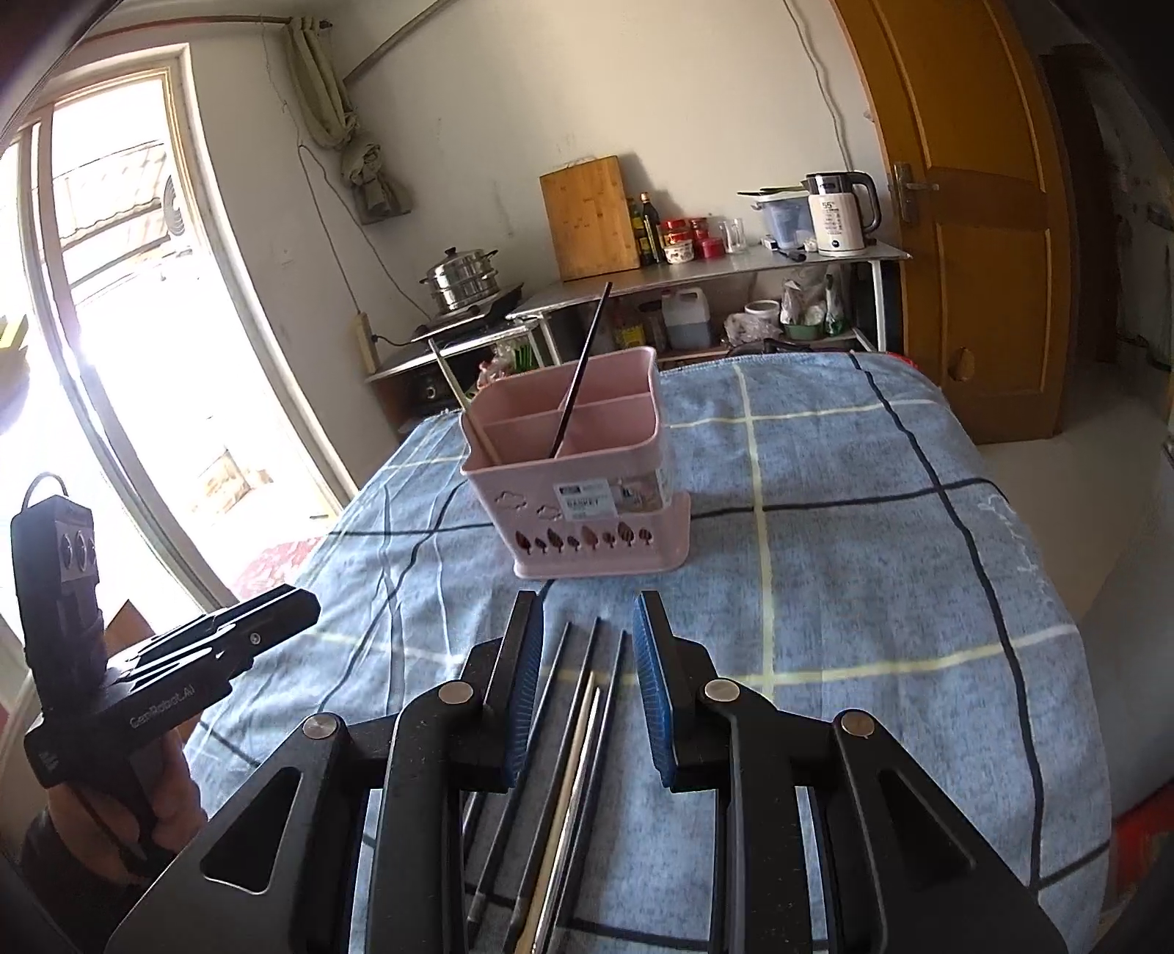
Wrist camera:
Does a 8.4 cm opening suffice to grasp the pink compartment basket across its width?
No
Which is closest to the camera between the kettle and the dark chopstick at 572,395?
The dark chopstick
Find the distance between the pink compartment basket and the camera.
31.6 cm
